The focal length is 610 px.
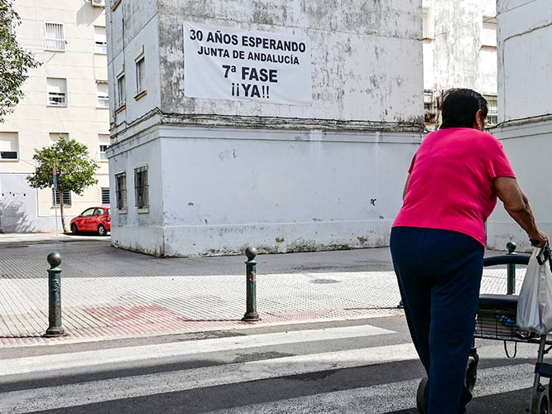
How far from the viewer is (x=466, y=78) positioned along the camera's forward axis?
28014 mm

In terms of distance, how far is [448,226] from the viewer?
3.02 meters

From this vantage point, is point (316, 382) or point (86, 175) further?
point (86, 175)

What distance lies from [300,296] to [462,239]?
706 cm

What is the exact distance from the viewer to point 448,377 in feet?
10.1

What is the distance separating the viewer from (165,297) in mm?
10043

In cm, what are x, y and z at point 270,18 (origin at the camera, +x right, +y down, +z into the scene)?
(-16, -533, 1733)

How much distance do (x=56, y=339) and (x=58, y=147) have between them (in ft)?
86.9

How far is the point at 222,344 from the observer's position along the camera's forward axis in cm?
658

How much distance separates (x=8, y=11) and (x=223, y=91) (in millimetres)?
5729

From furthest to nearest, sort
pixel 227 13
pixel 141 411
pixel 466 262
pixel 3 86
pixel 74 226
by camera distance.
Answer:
pixel 74 226, pixel 227 13, pixel 3 86, pixel 141 411, pixel 466 262

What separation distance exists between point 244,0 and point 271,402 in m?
14.5

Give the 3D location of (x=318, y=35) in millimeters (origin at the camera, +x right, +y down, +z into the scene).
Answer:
(1234, -5022, 17904)

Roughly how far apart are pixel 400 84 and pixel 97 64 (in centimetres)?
2180

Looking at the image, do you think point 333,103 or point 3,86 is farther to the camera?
point 333,103

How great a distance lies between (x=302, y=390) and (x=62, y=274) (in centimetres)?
986

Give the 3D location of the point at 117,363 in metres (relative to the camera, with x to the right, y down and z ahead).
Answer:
(-1.49, 1.47, 5.76)

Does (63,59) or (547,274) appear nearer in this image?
(547,274)

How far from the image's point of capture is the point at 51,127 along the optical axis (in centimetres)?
3431

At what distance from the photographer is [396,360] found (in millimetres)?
5619

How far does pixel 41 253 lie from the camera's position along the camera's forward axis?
1919 cm

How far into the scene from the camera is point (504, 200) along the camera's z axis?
3175mm

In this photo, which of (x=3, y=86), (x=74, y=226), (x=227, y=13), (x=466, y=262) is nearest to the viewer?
(x=466, y=262)
